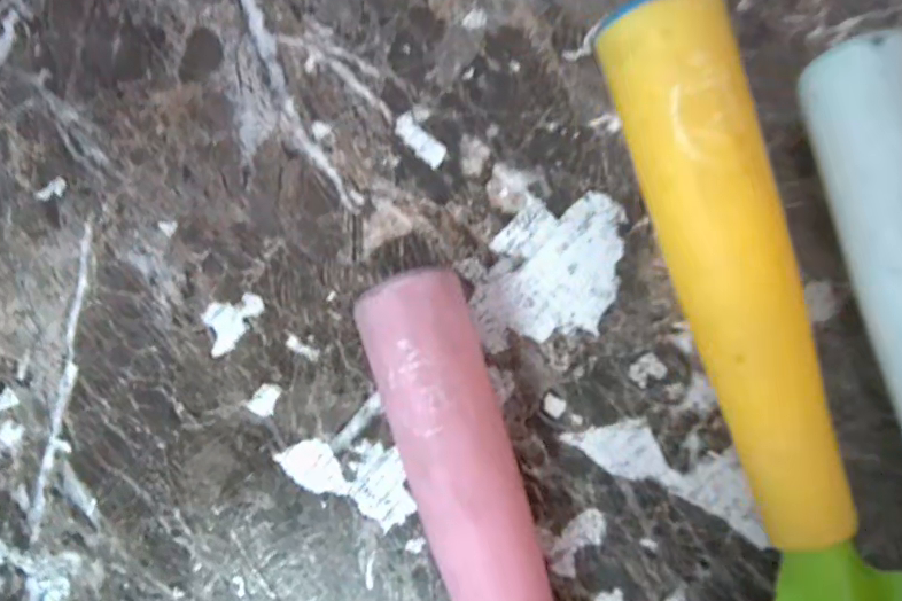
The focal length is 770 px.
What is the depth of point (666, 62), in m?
0.140
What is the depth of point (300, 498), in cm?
19.4
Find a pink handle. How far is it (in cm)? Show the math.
Position in the image: (412, 315)
Endpoints: (430, 547), (531, 515)
Span in pixels = √((531 - 430)² + (547 - 515)²) = 106 px
Real span ≈ 2.2 cm
Distance from the camera = focal length × real span / span in pixels = 770 × 2.2 / 106 = 16.0 cm
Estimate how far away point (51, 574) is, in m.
0.210
